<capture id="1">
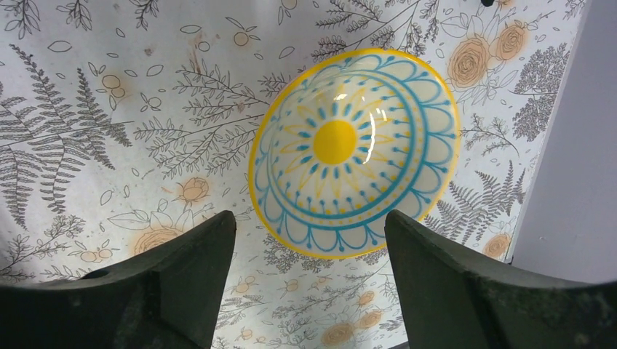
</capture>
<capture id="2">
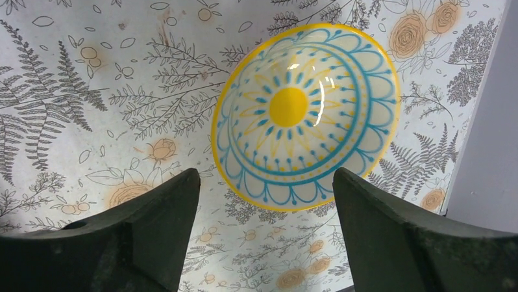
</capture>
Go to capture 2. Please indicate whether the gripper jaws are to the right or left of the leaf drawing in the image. left
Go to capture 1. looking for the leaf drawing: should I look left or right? right
